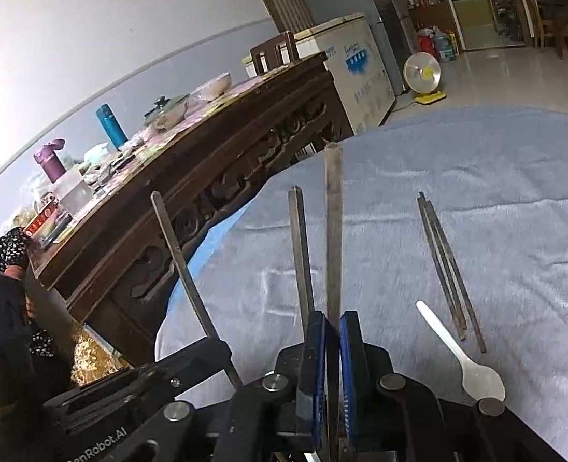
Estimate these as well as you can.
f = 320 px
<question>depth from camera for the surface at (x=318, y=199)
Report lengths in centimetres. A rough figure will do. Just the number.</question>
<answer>57</answer>
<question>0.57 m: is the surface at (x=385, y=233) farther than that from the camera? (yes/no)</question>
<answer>no</answer>
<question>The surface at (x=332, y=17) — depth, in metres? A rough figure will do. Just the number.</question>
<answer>2.43</answer>
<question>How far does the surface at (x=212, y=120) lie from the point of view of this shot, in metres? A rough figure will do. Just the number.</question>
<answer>0.63</answer>
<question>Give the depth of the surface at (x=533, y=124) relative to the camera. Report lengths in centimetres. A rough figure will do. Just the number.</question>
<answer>45</answer>
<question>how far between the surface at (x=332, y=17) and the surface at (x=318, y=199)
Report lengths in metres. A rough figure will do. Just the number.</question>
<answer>2.69</answer>
